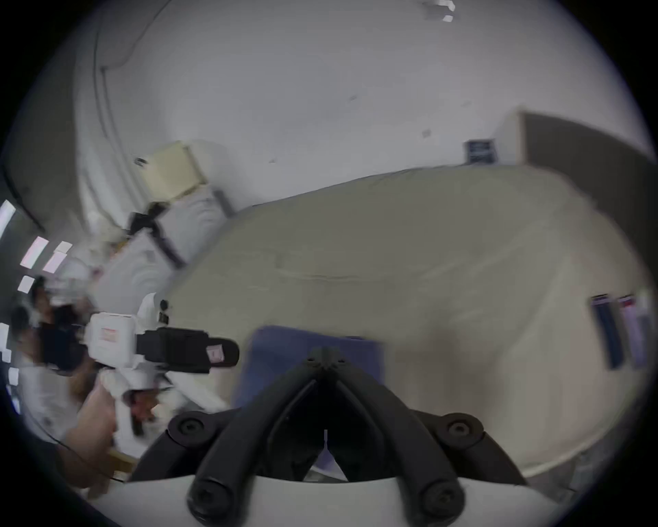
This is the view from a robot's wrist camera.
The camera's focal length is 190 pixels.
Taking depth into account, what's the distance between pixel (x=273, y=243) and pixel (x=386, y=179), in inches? 24.7
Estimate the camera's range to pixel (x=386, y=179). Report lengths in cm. 88.5
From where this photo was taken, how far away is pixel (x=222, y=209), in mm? 1420
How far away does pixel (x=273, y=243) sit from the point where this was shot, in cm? 68.3
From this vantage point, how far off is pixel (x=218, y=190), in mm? 1481
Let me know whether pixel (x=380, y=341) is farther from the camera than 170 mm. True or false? True.
